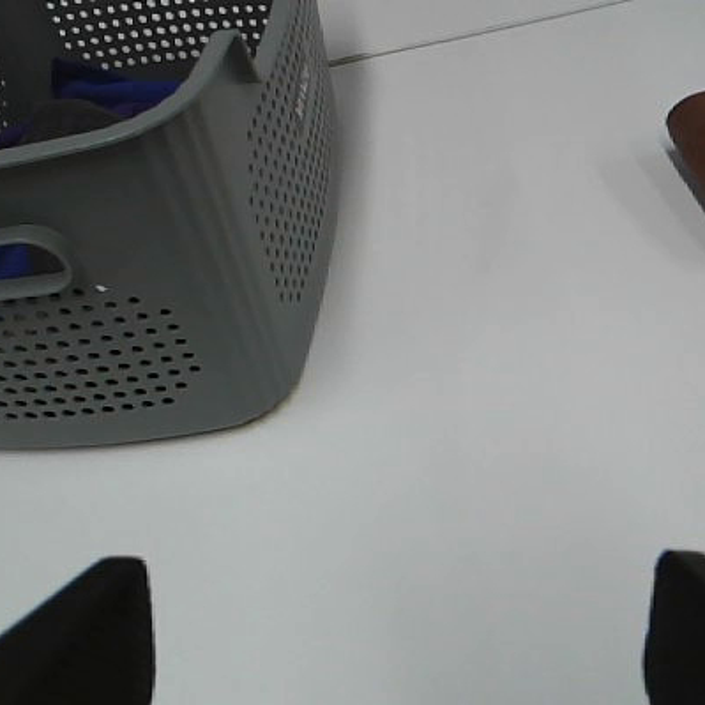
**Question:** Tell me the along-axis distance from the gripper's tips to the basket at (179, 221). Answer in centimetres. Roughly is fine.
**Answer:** Around 26cm.

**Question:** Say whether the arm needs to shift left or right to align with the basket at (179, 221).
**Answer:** Left.

